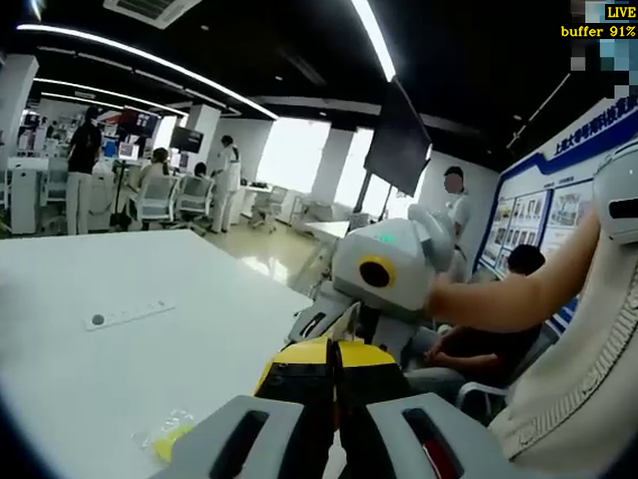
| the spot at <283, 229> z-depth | 5.4 m. |
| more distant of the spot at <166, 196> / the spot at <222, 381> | The spot at <166, 196>. |
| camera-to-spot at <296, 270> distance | 3.3 m. |
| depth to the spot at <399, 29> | 1.5 m. |
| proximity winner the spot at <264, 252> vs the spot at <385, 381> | The spot at <385, 381>. |
